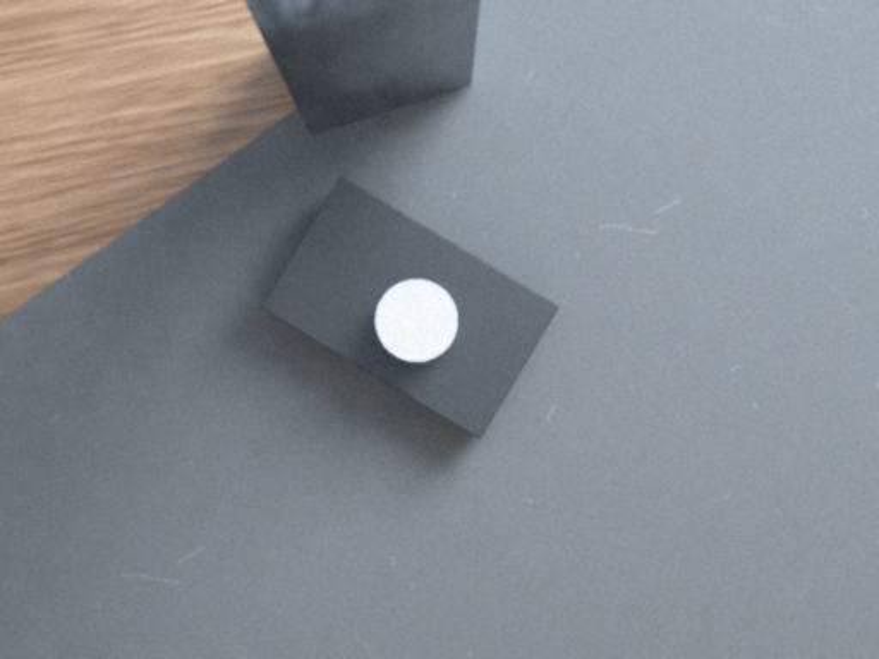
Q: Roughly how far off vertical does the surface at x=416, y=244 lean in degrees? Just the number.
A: 90
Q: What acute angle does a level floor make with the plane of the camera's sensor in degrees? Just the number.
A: 3
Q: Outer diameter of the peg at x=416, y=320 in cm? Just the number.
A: 3
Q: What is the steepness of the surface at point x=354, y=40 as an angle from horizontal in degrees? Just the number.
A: 90
